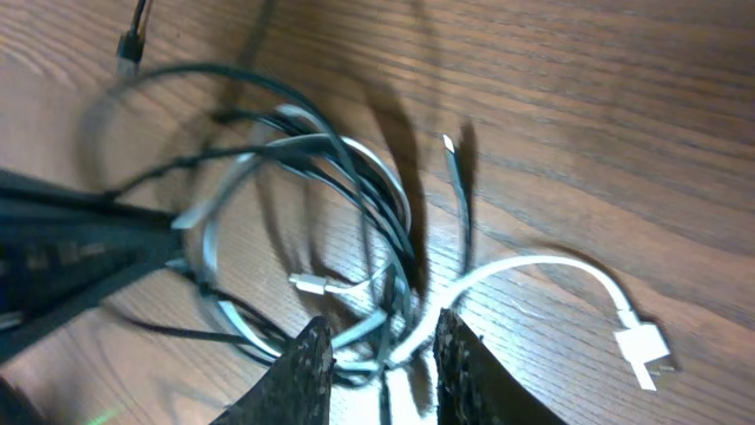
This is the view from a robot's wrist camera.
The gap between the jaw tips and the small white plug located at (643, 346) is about 5.7 in.
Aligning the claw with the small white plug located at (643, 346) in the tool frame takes 4.7 in to the right and 2.2 in down.
